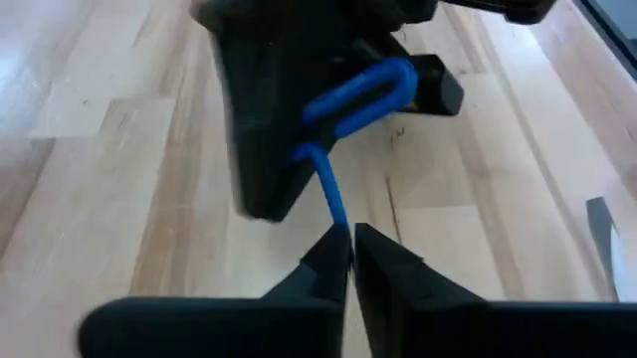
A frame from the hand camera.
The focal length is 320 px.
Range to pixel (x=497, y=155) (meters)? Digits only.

0.193

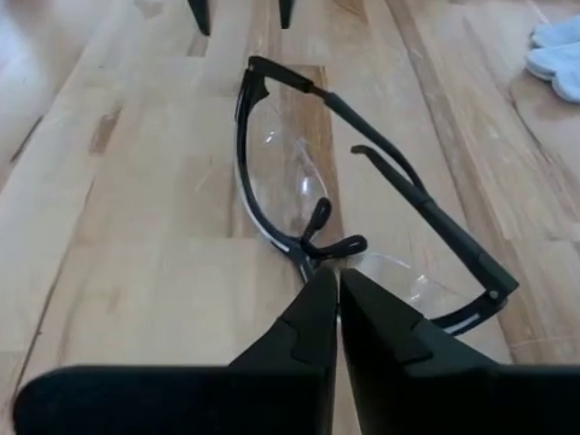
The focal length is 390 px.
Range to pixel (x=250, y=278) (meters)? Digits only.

0.184

